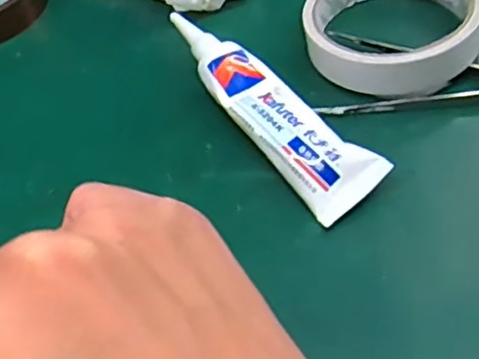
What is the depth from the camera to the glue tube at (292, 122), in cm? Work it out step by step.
Edge pixels: (172, 11), (361, 200)
Actual size across the line of sight: about 12.8 cm
Apparent size = sqrt((361 - 172)^2 + (200 - 11)^2) = 267 px
Focal length: about 650 px
Distance = focal length * actual size / apparent size = 650 * 12.8 / 267 = 31.2 cm
